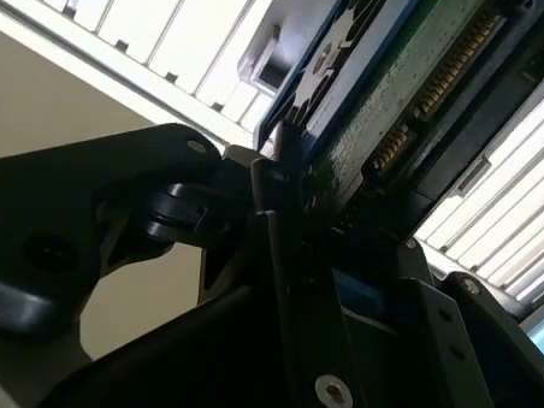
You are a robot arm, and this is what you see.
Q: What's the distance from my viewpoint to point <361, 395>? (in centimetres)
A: 7.1
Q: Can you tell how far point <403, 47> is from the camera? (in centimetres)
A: 11.8
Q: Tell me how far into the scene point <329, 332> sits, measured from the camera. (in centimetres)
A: 7.9
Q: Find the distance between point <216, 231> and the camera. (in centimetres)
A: 11.4
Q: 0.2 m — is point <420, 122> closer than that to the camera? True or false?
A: True
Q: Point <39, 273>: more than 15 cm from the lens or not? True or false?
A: False
